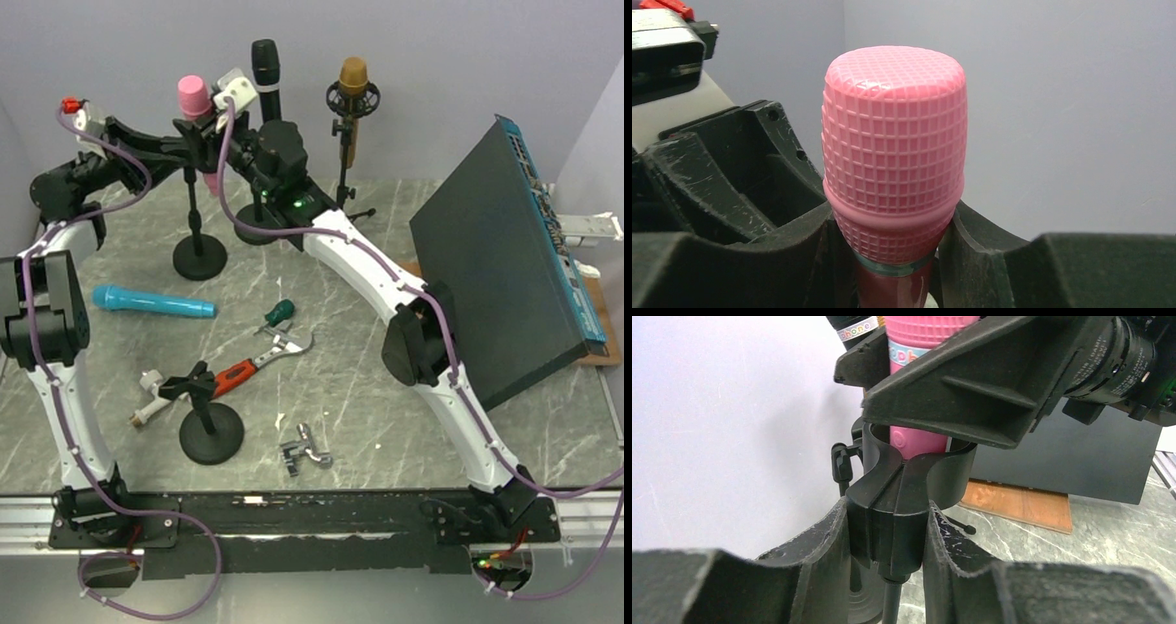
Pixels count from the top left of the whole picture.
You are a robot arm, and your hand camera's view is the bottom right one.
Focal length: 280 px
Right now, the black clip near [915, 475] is 26 millimetres from the gripper tips.
